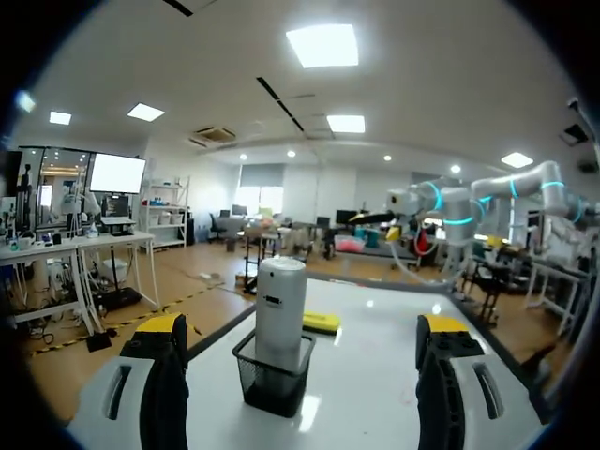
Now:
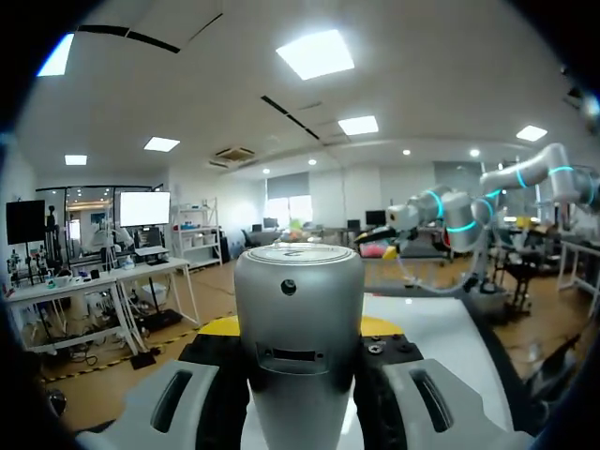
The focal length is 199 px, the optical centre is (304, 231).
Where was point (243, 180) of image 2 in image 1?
[218, 163]
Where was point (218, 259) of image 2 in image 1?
[183, 241]
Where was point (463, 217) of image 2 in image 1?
[462, 210]
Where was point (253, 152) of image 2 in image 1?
[235, 134]
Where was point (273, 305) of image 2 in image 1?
moved
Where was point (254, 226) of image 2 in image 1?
[222, 211]
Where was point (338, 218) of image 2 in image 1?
[308, 214]
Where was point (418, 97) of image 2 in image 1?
[412, 105]
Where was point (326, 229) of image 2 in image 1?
[295, 222]
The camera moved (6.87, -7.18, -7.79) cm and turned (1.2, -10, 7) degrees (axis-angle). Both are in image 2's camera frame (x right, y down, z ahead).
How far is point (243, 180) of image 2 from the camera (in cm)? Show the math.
Match in image 1: (218, 163)
Lens distortion: too large to triangulate
Estimated depth ≈ 569.9 cm
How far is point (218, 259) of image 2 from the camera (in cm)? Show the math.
Match in image 1: (183, 241)
Lens distortion: too large to triangulate
Estimated depth ≈ 479.3 cm
